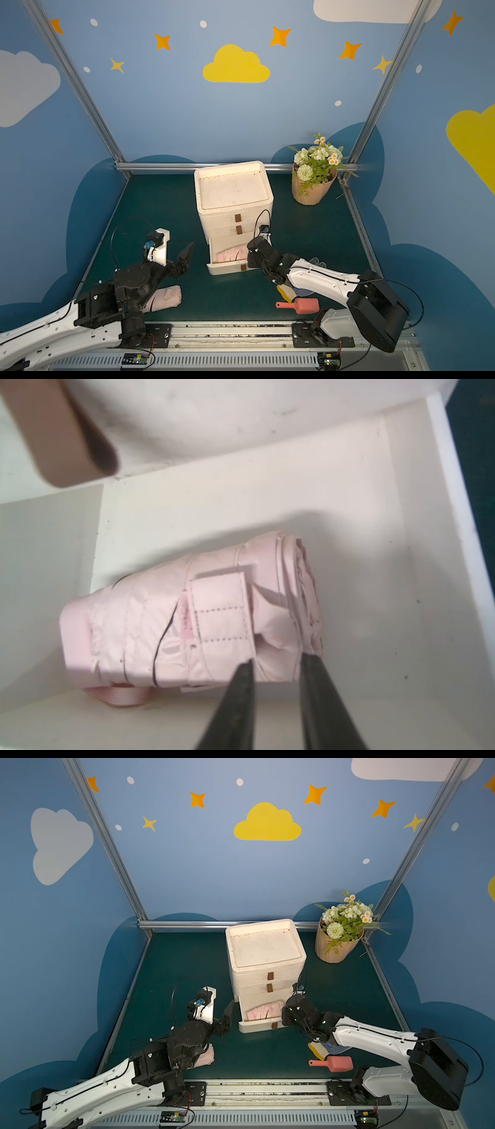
does the gripper need to shift right to line up with the pink umbrella at (181, 626)
=> Nope
In the direction the gripper is pointing, how far off is the pink umbrella at (181, 626), in centimeters?
=> Approximately 2.9 cm.
